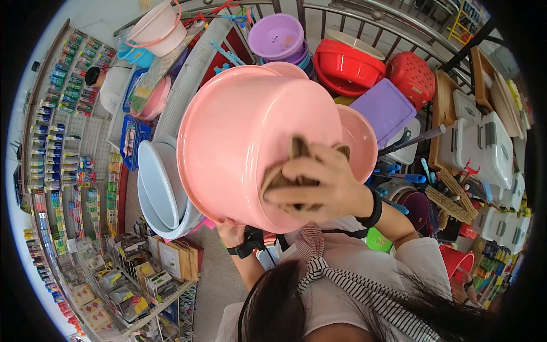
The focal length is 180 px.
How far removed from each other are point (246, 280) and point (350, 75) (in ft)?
3.081

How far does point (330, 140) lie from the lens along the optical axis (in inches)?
12.19

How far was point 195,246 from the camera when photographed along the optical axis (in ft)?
4.647

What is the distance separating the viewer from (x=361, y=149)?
0.596m

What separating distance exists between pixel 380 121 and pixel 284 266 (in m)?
0.810

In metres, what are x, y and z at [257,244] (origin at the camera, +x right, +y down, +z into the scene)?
(-0.033, 0.170, 0.365)

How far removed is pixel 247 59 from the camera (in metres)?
1.296

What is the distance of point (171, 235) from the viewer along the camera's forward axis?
547 millimetres

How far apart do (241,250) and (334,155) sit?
296 millimetres

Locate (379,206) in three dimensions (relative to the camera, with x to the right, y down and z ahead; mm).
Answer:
(172, 60, 237)

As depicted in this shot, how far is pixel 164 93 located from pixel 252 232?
836 millimetres

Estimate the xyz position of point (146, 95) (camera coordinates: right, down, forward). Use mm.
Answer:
(-702, -414, 729)

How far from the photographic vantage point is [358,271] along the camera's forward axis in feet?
0.686

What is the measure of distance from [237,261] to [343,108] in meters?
0.632

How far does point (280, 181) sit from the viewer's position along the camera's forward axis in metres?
0.209

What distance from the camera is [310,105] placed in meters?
0.248

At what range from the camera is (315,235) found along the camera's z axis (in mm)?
372
